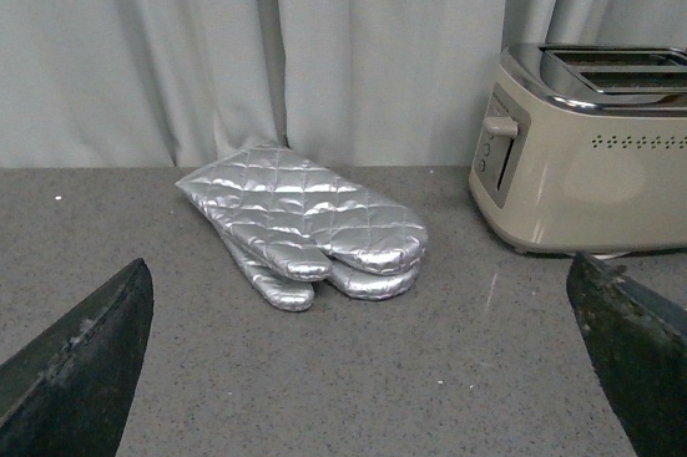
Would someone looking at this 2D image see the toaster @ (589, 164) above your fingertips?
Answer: yes
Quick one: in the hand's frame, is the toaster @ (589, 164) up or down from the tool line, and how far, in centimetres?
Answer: 15.1 down
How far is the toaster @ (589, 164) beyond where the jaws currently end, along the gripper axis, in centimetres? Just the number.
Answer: 32.5
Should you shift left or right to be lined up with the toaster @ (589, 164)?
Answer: right
